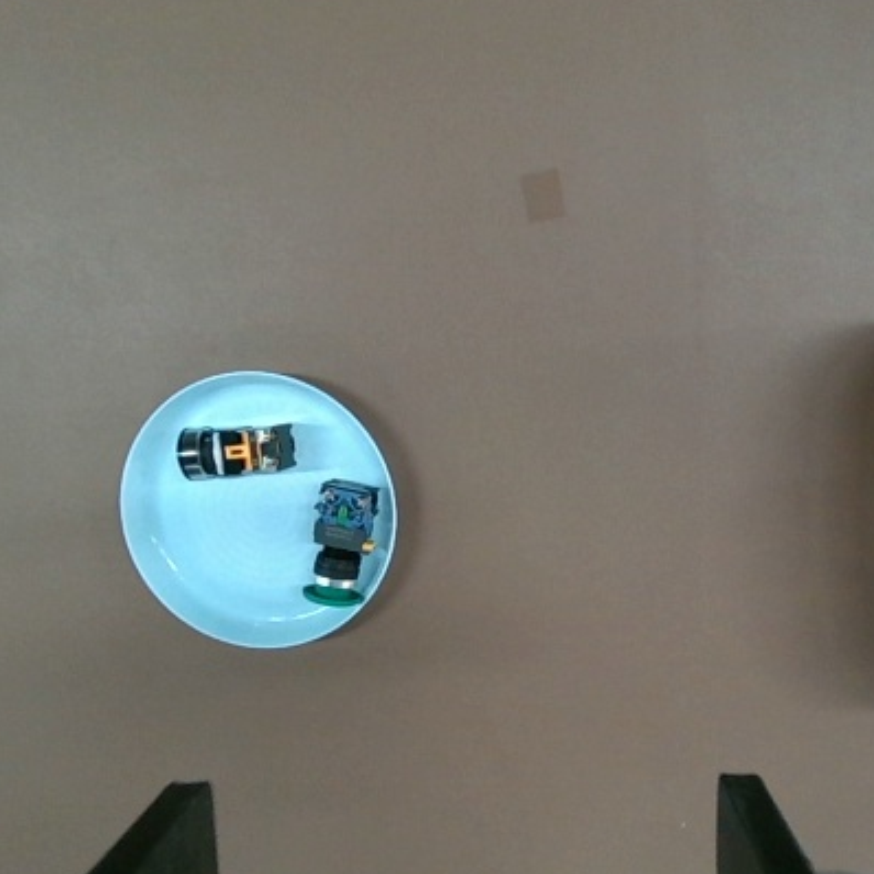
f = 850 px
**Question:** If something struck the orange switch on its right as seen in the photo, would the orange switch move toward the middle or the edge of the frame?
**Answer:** the edge

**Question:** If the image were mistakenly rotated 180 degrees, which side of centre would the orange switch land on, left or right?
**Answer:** right

